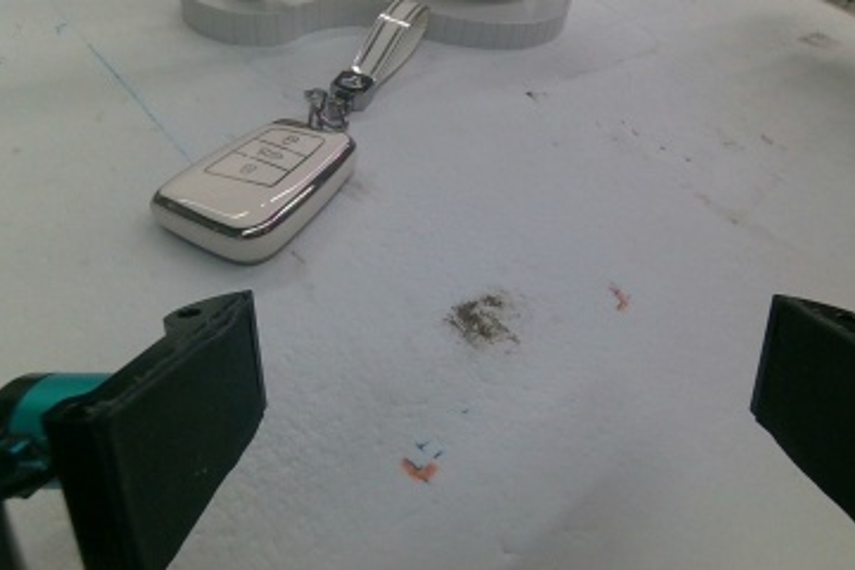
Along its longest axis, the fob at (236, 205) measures 2.6 inches.
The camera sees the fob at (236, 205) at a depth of 6.3 inches.
